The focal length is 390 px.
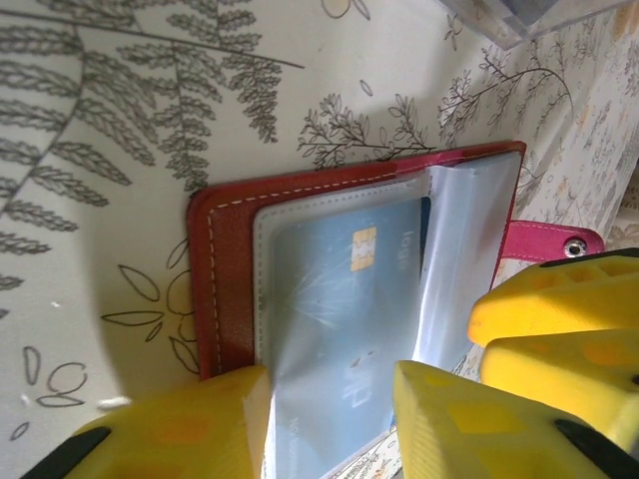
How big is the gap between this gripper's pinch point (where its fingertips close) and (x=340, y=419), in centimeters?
3.5

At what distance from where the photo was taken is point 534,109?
18.1cm

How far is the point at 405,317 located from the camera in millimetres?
133

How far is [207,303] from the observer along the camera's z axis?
7.8cm

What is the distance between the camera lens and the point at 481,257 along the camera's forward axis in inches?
6.30

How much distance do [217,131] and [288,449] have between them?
86 mm

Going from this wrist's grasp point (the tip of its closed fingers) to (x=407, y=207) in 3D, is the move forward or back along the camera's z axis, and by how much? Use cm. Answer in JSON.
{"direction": "forward", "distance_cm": 2.1}

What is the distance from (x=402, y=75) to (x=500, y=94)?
0.222 ft

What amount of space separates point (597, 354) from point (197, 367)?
9.8cm

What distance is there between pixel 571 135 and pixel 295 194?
0.231 meters

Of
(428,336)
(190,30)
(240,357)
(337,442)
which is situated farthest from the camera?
(428,336)

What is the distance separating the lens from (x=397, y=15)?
9.4 centimetres

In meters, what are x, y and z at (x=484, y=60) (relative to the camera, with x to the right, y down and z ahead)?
(0.056, -0.062, 0.132)

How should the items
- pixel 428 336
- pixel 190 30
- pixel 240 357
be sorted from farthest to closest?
pixel 428 336, pixel 240 357, pixel 190 30

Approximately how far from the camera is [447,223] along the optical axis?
0.131m

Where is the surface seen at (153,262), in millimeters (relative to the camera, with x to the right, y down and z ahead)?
(-30, 4, 69)

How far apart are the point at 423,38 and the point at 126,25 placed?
0.078 meters

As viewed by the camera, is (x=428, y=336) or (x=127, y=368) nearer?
(x=127, y=368)

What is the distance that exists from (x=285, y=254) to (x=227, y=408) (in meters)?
0.033

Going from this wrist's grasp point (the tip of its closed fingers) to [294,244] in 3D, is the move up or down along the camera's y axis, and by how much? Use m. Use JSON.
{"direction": "up", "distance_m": 0.033}

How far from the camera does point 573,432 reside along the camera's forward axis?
0.059 meters

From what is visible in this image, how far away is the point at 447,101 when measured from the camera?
12.3cm

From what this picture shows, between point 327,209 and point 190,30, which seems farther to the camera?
point 327,209

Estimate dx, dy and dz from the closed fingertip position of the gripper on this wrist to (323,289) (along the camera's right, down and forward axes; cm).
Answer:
(-0.2, -2.2, 0.3)

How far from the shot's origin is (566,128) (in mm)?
229

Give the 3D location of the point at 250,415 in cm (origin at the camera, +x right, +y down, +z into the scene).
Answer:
(-1.4, 3.5, 7.6)
